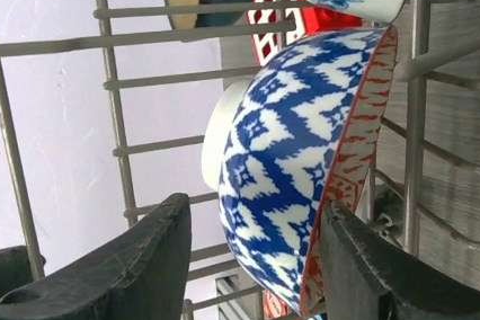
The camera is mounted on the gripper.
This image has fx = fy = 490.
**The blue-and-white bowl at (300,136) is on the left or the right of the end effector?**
right

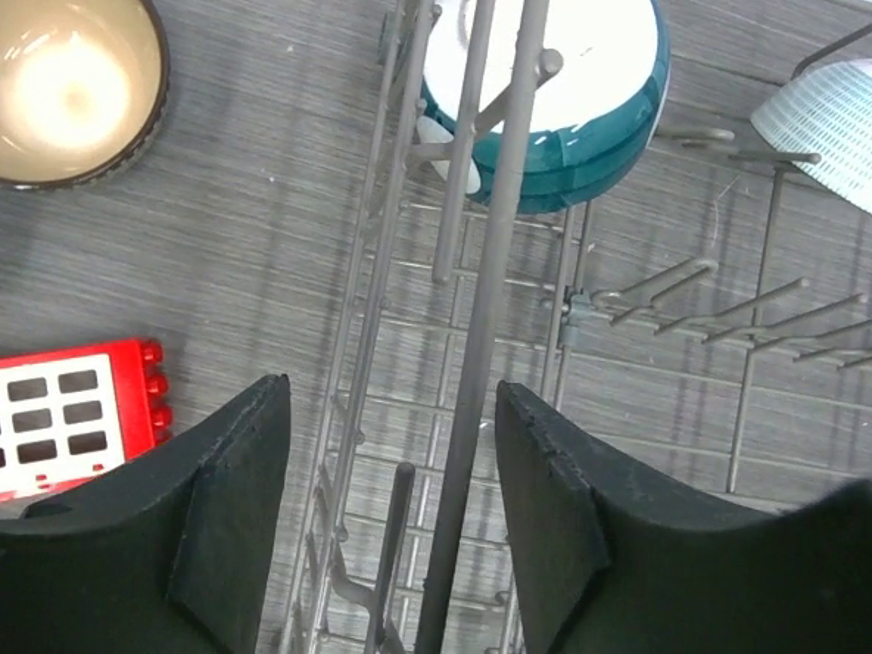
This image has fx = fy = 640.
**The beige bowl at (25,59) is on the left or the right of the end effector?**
left

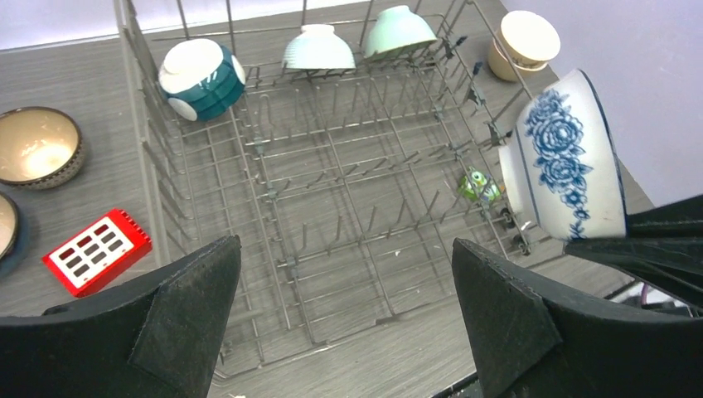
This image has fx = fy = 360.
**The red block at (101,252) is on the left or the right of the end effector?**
left

